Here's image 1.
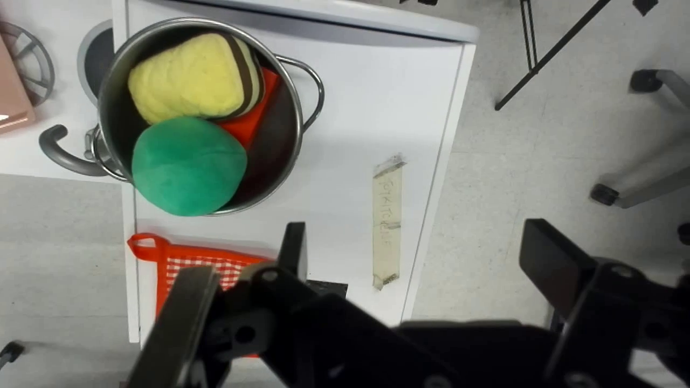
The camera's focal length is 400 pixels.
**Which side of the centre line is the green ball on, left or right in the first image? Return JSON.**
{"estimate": "left"}

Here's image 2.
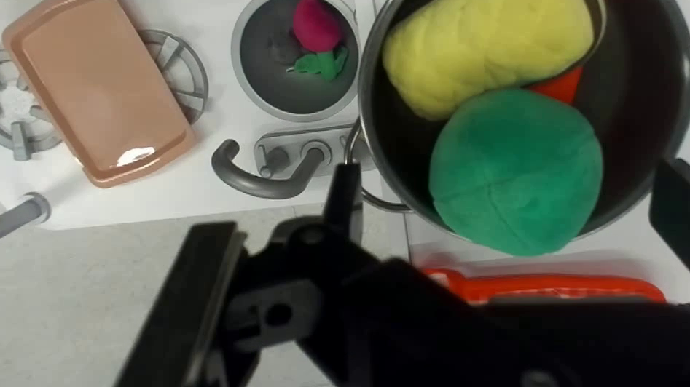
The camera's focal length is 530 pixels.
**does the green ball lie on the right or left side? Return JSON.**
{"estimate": "right"}

